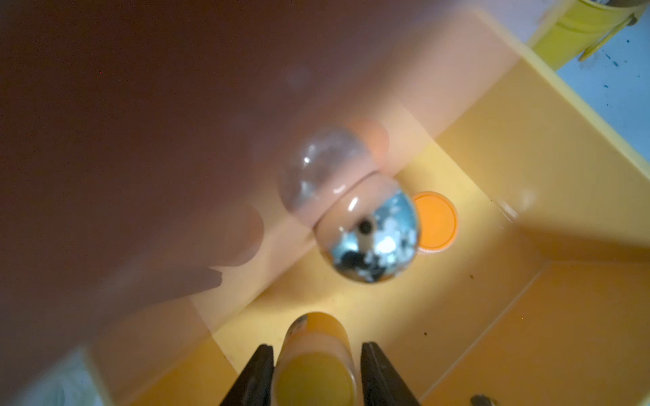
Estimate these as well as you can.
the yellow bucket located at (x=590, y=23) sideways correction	20.7 centimetres right
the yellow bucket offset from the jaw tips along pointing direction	15.5 centimetres
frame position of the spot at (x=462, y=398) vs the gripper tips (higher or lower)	lower
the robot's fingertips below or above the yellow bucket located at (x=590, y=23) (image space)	below
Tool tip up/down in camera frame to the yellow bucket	up
